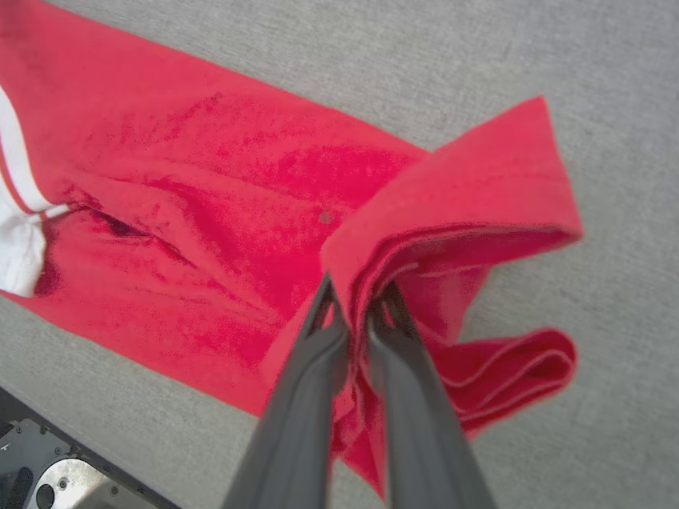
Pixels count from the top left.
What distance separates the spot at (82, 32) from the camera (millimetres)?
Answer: 215 millimetres.
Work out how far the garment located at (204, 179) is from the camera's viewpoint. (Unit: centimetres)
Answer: 18.4 centimetres.
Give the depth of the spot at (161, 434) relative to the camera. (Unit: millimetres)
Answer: 198 millimetres.
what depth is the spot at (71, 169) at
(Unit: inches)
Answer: 7.6 inches.
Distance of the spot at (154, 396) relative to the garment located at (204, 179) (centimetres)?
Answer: 11.1 centimetres.
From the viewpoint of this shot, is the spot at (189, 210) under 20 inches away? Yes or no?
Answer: Yes.
